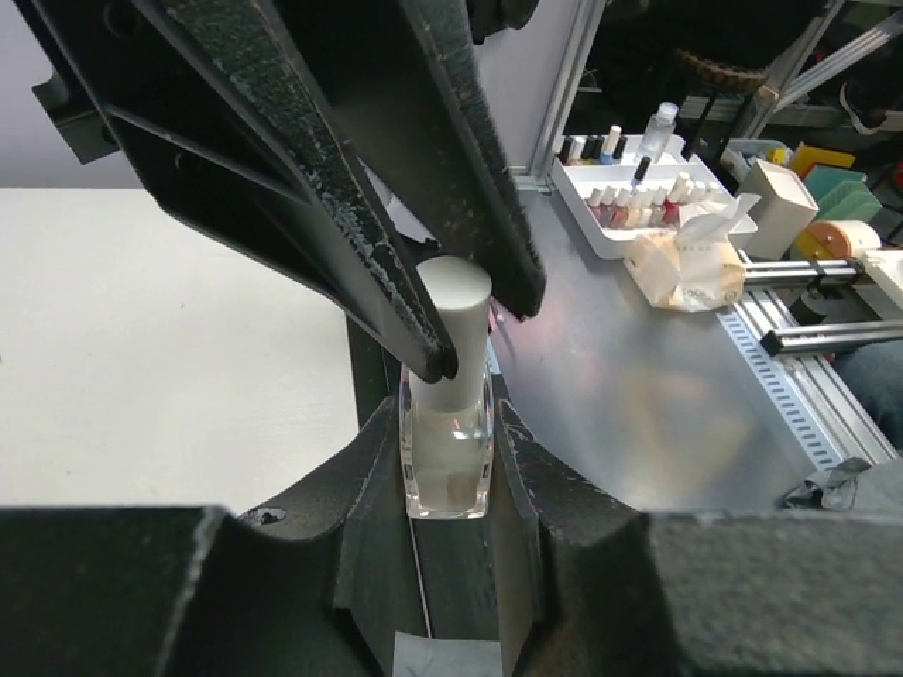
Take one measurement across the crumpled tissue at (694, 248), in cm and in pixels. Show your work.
Real size ≈ 13.8 cm
Opposite edges: (635, 238), (738, 257)
Apparent size = √((738 − 635)² + (257 − 238)²) = 105 px
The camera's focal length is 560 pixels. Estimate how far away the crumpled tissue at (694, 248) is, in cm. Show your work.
Distance = focal length × real size ÷ apparent size = 560 × 13.8 ÷ 105 = 73.6 cm
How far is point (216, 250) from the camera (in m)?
0.688
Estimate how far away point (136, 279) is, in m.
0.638
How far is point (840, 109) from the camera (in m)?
2.725
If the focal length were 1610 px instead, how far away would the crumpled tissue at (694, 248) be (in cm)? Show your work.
Distance = focal length × real size ÷ apparent size = 1610 × 13.8 ÷ 105 = 211.6 cm
